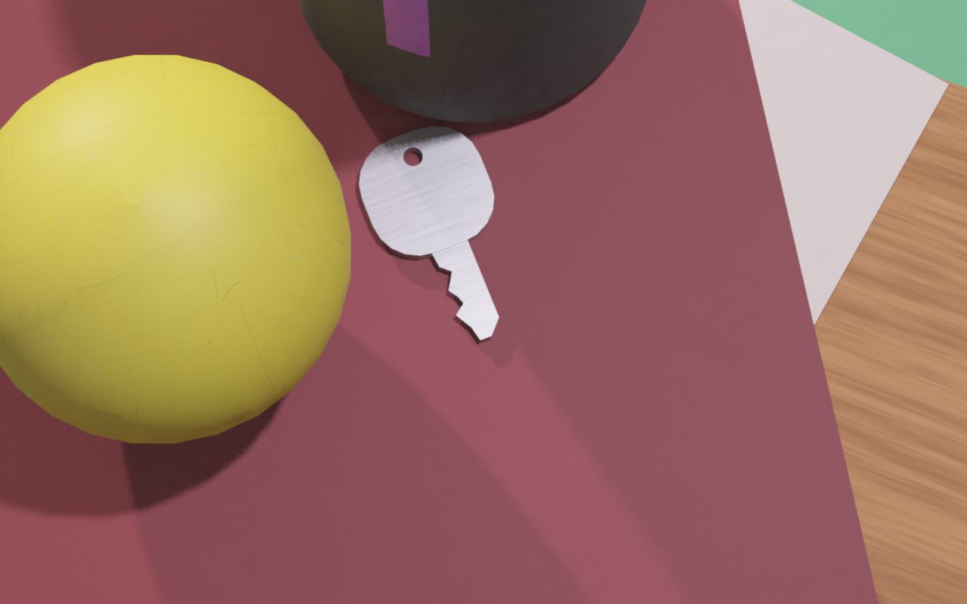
Compare the depth of pixel (781, 161) and the key near (434, 211); which is closer to the camera? Answer: The key near (434, 211).
Estimate the camera's range to the ball near (165, 249). Answer: 50 cm.
Which one is more in the foreground, pixel (850, 440) or pixel (344, 522)? Answer: Pixel (344, 522).
